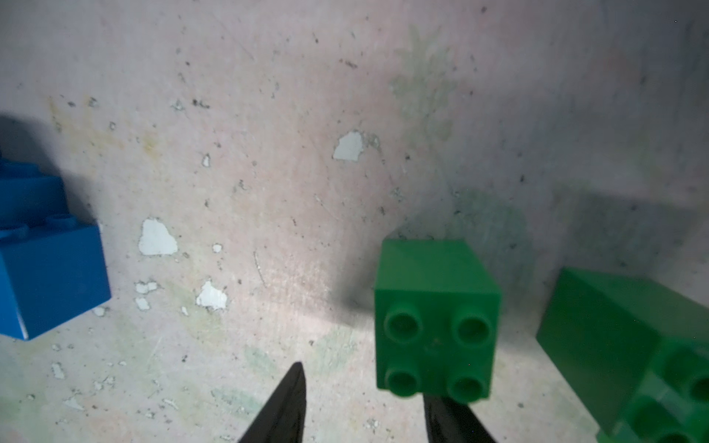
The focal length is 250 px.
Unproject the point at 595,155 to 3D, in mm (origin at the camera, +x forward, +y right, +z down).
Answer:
(82, 79, -23)

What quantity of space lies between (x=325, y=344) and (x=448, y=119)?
10.4 cm

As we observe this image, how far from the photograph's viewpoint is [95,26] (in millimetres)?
97

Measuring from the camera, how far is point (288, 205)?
0.104 m

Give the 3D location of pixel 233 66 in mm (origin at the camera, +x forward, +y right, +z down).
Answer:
(93, -47, -56)

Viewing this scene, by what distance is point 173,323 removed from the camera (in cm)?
13.0

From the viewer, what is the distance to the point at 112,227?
121mm

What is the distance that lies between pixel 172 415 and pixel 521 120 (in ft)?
0.743

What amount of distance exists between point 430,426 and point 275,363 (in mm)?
79

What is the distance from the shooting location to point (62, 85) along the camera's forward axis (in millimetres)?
106

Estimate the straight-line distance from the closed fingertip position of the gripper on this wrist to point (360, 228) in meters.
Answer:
0.051

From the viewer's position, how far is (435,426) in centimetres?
8.0

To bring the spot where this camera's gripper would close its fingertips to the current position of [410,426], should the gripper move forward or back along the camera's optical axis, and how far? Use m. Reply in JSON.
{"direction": "forward", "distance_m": 0.029}

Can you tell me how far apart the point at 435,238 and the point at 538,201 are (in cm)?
3.7

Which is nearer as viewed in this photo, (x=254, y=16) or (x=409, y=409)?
(x=254, y=16)

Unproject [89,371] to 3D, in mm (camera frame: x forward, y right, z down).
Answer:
(151, -163, 81)

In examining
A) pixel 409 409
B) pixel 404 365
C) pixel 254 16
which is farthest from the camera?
pixel 409 409

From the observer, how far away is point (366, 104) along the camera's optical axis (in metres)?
0.089

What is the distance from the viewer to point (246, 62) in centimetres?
9.2

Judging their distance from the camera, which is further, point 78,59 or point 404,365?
point 78,59

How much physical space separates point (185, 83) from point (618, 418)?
17.4cm

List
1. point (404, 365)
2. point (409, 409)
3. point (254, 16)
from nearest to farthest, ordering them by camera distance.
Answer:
point (404, 365)
point (254, 16)
point (409, 409)

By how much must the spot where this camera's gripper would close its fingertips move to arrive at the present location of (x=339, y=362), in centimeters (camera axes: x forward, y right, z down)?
(2.5, -0.9, 1.0)

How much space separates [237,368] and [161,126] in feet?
0.372

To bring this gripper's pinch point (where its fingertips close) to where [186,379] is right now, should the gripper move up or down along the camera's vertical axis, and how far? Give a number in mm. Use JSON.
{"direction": "down", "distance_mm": 29}

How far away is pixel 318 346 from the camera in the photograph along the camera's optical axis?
120 millimetres

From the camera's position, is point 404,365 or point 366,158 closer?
point 404,365
